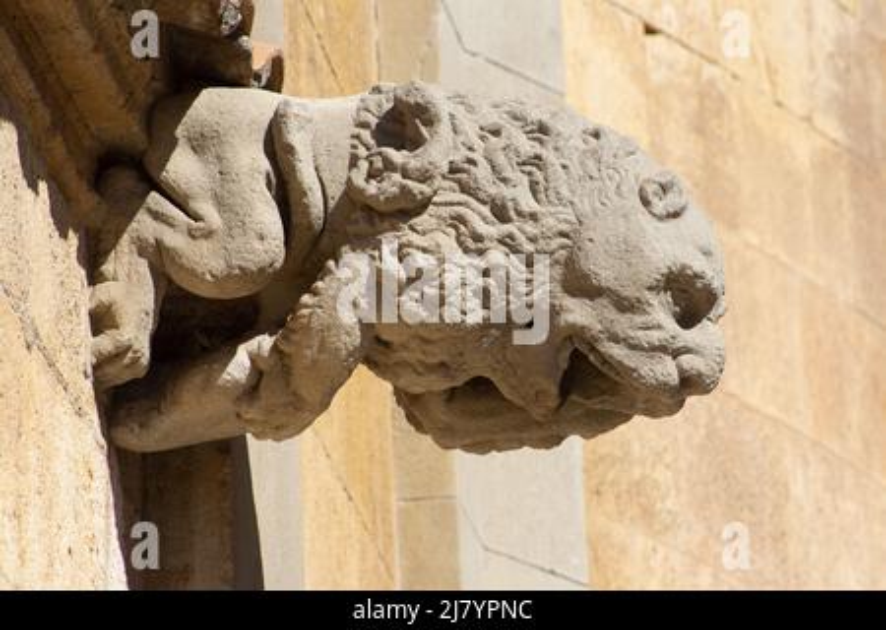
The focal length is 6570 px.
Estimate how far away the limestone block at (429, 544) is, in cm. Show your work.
Opposite edges: (429, 499), (429, 589)
True span ~ 14.6 cm
Apparent span = 589 - 499 = 90 px
Distance = focal length * true span / apparent span = 6570 * 14.6 / 90 = 1065.8 cm
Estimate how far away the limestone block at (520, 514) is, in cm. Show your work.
Opposite edges: (521, 449), (521, 589)
True span ~ 23.7 cm
Apparent span = 589 - 449 = 140 px
Distance = focal length * true span / apparent span = 6570 * 23.7 / 140 = 1112.2 cm
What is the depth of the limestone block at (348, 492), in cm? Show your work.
Opposite edges: (358, 369), (365, 589)
True span ~ 32.9 cm
Apparent span = sqrt((365 - 358)**2 + (589 - 369)**2) = 220 px
Distance = focal length * true span / apparent span = 6570 * 32.9 / 220 = 982.5 cm
